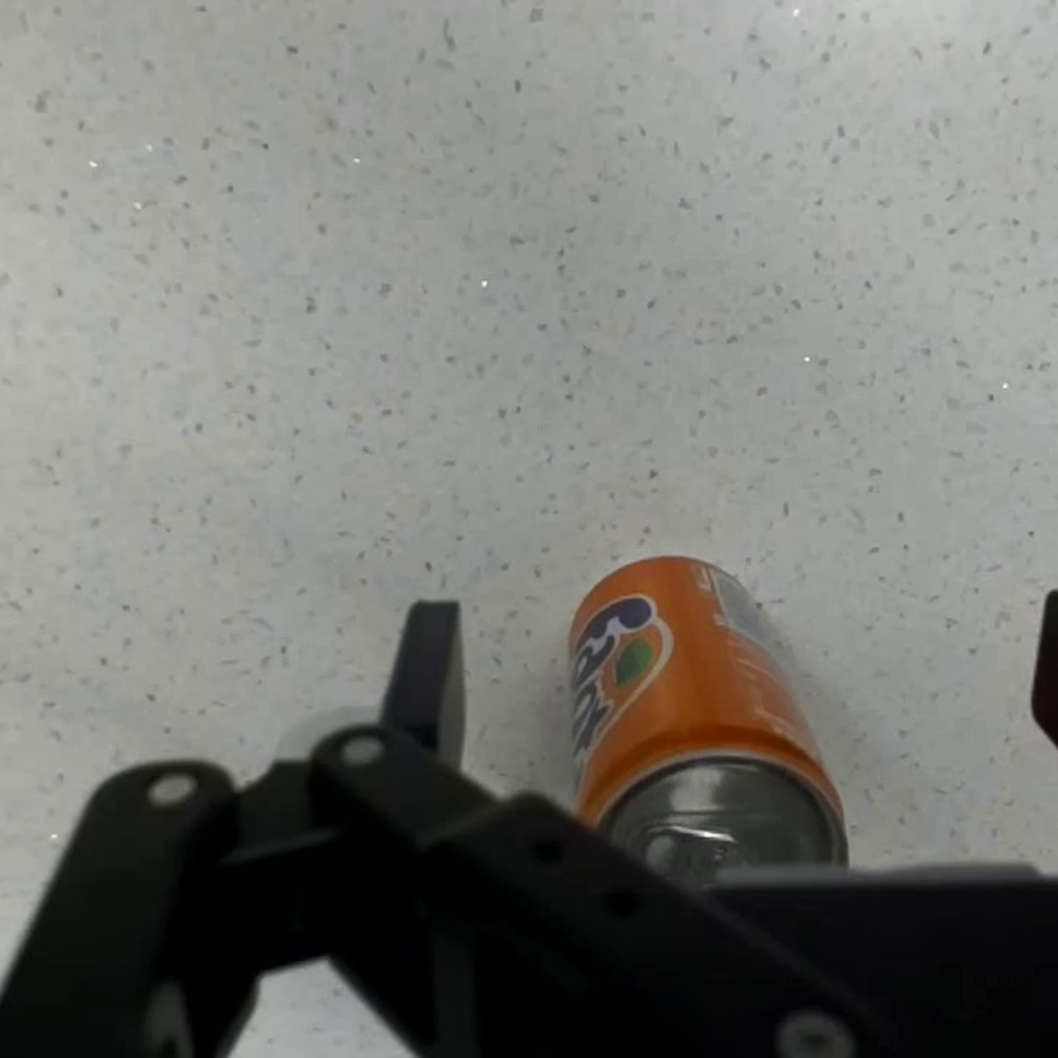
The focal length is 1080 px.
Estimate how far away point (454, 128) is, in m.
0.271
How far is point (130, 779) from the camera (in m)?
0.109
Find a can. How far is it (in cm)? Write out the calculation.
Position in the image: (694, 678)
Edges: (572, 733), (800, 705)
Apparent size = sqrt((800 - 572)^2 + (733 - 705)^2) = 230 px
True size: about 5.2 cm
Distance from the camera = focal length * true size / apparent size = 1080 * 5.2 / 230 = 24.4 cm
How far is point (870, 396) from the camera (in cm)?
29.4
